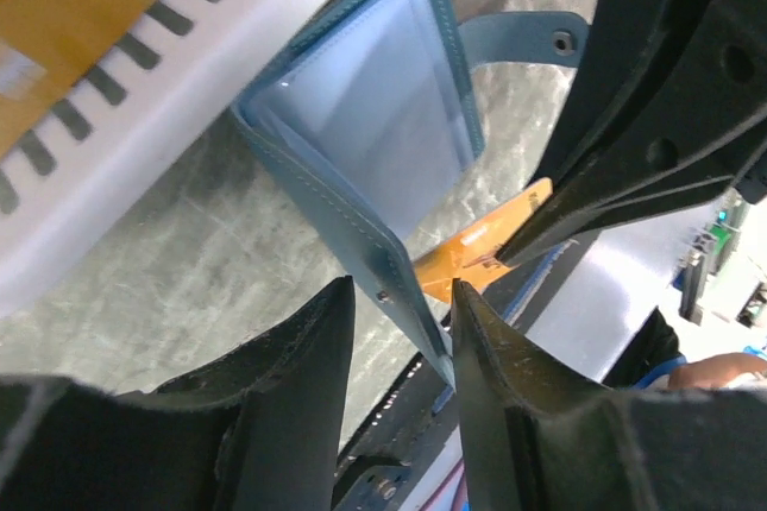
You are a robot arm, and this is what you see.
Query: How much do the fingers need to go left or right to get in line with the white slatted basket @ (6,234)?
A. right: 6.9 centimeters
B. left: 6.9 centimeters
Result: B
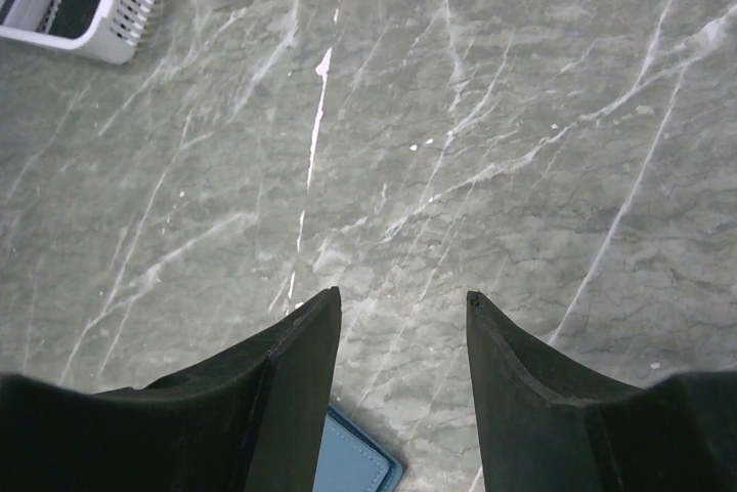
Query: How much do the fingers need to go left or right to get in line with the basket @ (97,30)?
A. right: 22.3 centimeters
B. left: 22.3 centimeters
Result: B
